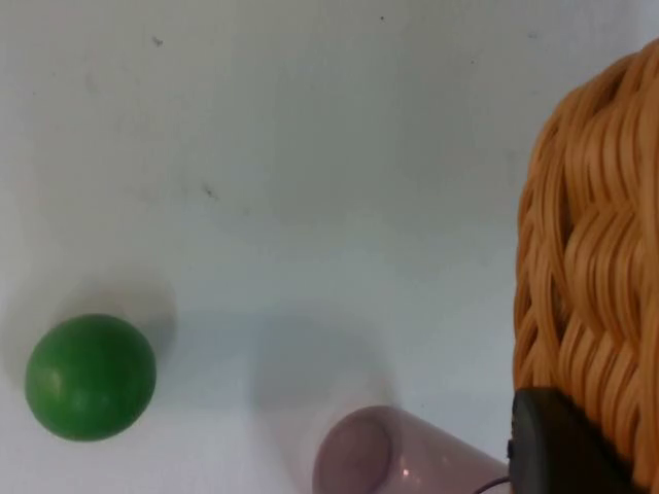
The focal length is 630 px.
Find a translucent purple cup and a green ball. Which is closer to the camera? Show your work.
Translucent purple cup: at (396, 453), depth ≈ 27.9 cm
Green ball: at (91, 378), depth ≈ 20.7 cm
Comparison: 20.7 < 27.9
Answer: green ball
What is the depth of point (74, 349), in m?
0.21
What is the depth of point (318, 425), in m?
0.29
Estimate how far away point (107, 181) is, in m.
0.24
